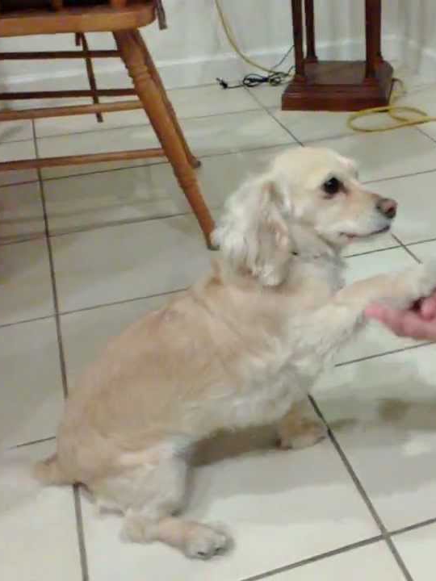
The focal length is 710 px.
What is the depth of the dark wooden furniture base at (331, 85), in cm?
257.2
